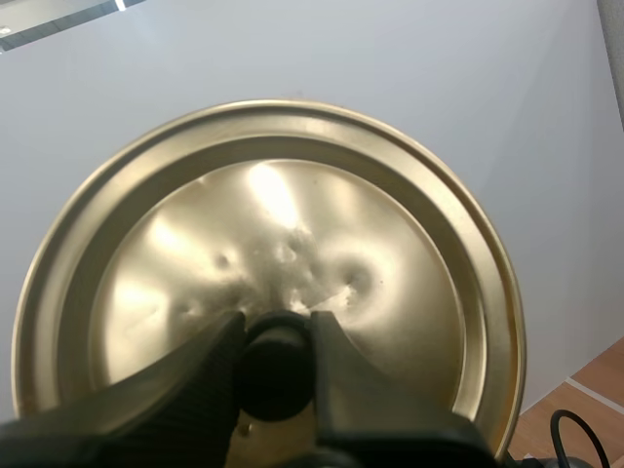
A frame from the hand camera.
Of the spot at column 586, row 122 and the lid at column 293, row 224, nearest the camera position is the lid at column 293, row 224.
Between the spot at column 593, row 210 and the spot at column 364, row 221, the one that comes first in depth is the spot at column 364, row 221.
In camera coordinates, the spot at column 271, row 274 has a depth of 0.14 m.
The picture puts the spot at column 543, row 275 at a depth of 0.63 m.
A string stretched from the spot at column 260, row 295 to the lid at column 293, row 224 would measure 0.03 m.
The range from the camera to the spot at column 264, row 353 is 0.11 m.
From the lens, the spot at column 260, row 295 is about 0.14 m away.
